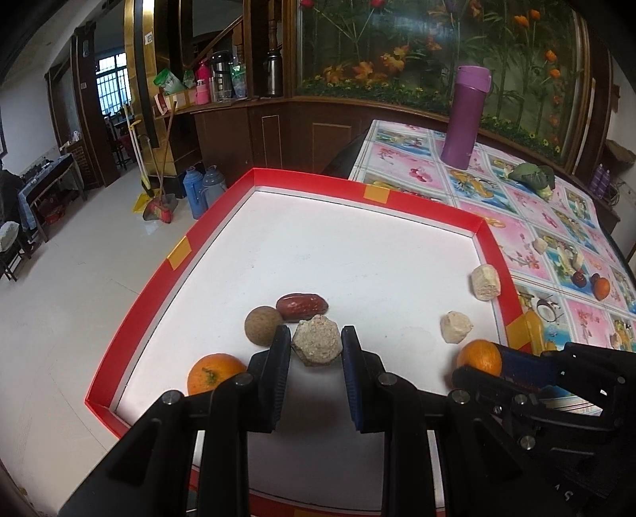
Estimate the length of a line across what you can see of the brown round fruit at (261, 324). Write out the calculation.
Real size: about 2.3 cm
Endpoints: (251, 342), (272, 307)
Apparent size = sqrt((272 - 251)^2 + (342 - 307)^2) = 41 px
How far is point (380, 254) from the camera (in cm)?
19.9
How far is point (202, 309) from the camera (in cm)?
15.3
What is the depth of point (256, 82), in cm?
111.2
